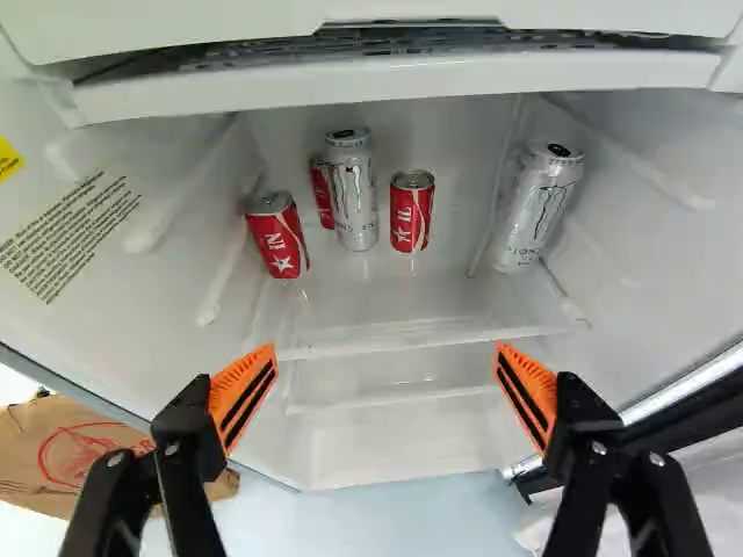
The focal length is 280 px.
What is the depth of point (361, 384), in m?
0.52
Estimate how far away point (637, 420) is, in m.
0.27
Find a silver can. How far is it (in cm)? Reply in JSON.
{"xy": [353, 192], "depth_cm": 34.0}
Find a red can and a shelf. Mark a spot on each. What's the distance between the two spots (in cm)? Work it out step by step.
Red can: at (278, 236), depth ≈ 32.2 cm
Shelf: at (389, 303), depth ≈ 55.2 cm
Offset in the image plane ≈ 16.2 cm
Depth offset = 55.2 − 32.2 = 23.0 cm
Total distance = √(offset in the image plane² + depth offset²) = √(16.2² + 23.0²) = 28.1 cm
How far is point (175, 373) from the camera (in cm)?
20.5
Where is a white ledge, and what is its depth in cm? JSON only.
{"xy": [394, 86], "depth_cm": 13.8}
